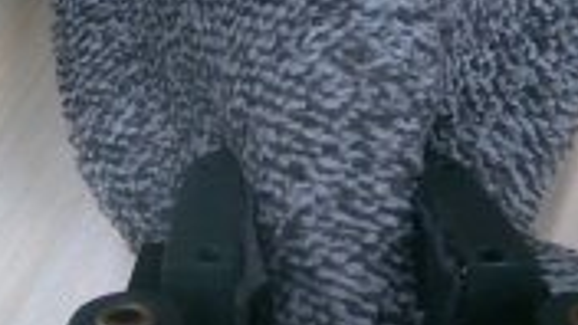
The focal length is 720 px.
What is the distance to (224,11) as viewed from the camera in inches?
3.89

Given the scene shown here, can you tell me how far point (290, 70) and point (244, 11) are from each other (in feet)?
0.04

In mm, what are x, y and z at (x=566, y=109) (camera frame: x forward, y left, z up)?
(104, -39, 8)

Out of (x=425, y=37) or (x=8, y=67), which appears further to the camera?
(x=8, y=67)

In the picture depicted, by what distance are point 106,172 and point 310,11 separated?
42 mm

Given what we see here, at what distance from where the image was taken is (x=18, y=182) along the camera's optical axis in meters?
0.14

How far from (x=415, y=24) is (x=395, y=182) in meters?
0.02

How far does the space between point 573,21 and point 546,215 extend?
4.8 cm

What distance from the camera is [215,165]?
0.304ft

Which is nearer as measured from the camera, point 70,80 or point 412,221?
point 412,221

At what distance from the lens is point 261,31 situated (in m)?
0.10

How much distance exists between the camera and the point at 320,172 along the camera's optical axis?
0.09 meters

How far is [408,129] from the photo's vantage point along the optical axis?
0.292 feet

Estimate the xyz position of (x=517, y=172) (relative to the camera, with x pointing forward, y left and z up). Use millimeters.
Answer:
(101, -31, -1)

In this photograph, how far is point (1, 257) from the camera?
132 millimetres

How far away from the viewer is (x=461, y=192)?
3.37 inches

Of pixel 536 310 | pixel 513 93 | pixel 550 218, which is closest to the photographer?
pixel 536 310

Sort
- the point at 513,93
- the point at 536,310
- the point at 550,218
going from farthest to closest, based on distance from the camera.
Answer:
1. the point at 550,218
2. the point at 513,93
3. the point at 536,310

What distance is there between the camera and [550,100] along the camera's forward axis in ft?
0.34

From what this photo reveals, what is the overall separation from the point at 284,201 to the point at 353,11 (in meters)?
0.03

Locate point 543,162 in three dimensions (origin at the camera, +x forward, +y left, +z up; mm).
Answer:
(102, -36, 0)
